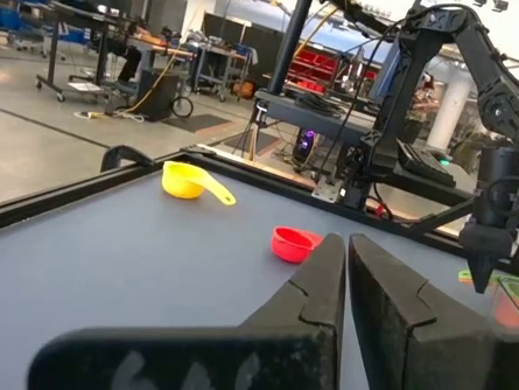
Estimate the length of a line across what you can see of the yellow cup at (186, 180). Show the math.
Real size: about 10.3 cm
Endpoints: (162, 177), (224, 186)
Size in pixels = sqrt((224 - 162)^2 + (186 - 177)^2) = 63 px
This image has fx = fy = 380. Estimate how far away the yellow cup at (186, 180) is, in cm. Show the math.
Distance = focal length * real size / size in pixels = 380 * 10.3 / 63 = 62.1 cm
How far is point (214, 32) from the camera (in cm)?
505.9
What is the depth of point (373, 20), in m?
1.259
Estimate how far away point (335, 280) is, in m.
0.074
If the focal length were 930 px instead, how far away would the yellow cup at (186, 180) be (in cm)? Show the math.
Distance = focal length * real size / size in pixels = 930 * 10.3 / 63 = 152.0 cm
